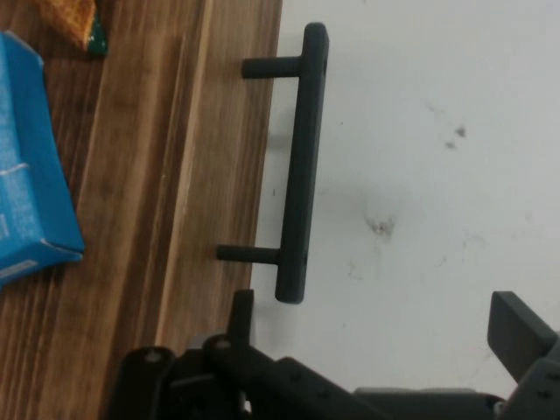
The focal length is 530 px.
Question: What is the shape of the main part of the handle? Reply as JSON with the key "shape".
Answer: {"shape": "long straight bar"}

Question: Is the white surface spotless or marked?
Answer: Marked with dark smudges

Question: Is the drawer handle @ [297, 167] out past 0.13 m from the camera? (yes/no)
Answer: yes

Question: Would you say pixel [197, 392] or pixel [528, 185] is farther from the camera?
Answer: pixel [528, 185]

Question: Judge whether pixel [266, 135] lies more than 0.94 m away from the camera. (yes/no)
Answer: no

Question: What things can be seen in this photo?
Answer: A black handle, a blue package, part of an orange-brown and green item, a wooden surface, a white surface and parts of a black gripper.

